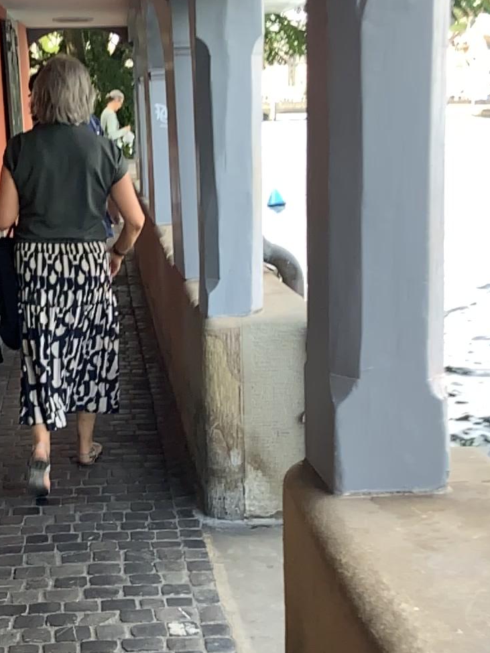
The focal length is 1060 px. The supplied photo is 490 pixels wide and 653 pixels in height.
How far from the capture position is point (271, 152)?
3.65m

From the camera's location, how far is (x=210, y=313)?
12.9ft

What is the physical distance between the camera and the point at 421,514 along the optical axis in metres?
1.89

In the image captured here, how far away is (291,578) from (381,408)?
1.17ft

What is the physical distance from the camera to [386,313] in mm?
1958

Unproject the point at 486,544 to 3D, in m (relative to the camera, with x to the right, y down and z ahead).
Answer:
(0.40, 0.36, 1.76)

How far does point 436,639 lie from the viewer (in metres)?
1.44

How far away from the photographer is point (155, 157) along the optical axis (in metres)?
4.60

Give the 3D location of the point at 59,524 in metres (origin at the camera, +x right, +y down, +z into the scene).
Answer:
(-0.68, 0.72, 3.80)

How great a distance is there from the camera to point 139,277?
4343mm

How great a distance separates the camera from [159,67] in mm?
4571

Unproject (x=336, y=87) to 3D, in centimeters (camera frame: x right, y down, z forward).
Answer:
(16, -42, 188)

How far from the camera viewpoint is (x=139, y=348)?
444cm
